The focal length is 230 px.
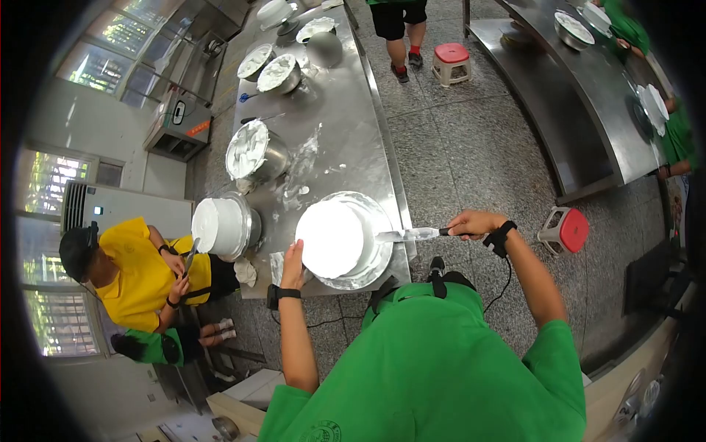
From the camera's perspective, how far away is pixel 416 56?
4.196 feet

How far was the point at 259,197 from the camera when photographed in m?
0.922

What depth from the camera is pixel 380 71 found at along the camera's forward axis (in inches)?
60.61

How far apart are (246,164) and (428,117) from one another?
1270 millimetres

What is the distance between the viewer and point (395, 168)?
4.240ft

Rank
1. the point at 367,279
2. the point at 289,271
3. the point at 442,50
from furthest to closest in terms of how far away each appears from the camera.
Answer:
the point at 442,50 > the point at 367,279 > the point at 289,271

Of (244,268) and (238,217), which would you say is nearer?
(238,217)

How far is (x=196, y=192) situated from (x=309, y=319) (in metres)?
1.848

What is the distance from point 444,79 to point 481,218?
53.48 inches

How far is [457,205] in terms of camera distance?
133.3 centimetres

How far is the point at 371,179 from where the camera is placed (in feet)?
2.509

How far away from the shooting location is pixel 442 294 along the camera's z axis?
477 millimetres

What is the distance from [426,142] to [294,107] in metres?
0.921

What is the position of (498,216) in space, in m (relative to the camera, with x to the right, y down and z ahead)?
(0.315, -0.018, 0.443)

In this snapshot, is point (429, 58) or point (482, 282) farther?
point (429, 58)

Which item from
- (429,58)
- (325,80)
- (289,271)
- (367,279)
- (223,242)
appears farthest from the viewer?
(429,58)

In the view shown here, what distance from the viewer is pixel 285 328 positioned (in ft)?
1.538

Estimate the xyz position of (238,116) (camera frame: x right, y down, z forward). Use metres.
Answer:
(-0.670, -0.598, 1.018)

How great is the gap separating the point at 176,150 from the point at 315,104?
89.62 inches

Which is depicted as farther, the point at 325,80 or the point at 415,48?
the point at 415,48

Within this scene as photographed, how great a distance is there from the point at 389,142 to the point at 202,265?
1243mm

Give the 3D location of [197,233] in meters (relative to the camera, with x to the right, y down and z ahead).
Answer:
(-0.623, 0.033, 0.702)

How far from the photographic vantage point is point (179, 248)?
0.795 meters
